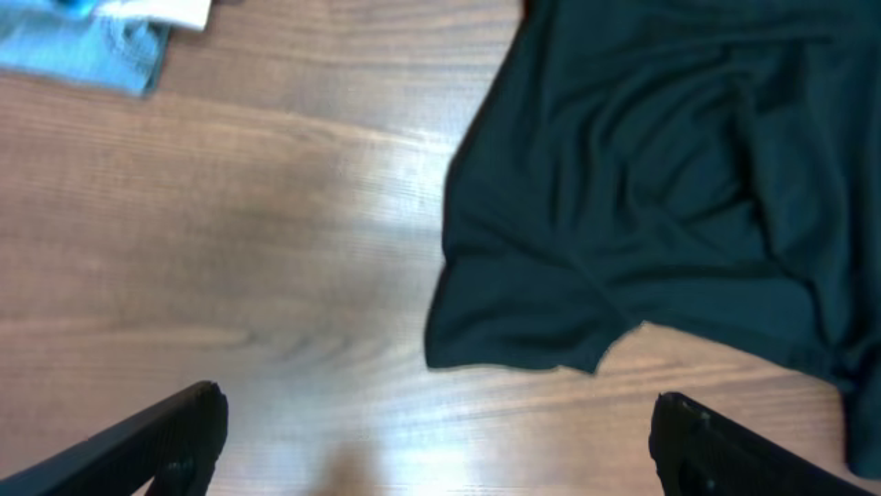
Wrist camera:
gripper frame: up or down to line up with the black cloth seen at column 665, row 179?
down
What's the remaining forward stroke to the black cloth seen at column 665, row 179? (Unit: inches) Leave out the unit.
11.3
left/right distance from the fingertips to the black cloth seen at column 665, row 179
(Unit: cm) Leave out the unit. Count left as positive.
-18.5
